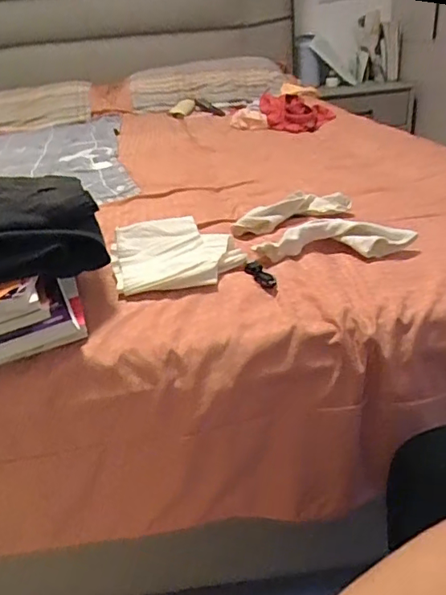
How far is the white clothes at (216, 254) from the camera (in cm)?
68.8
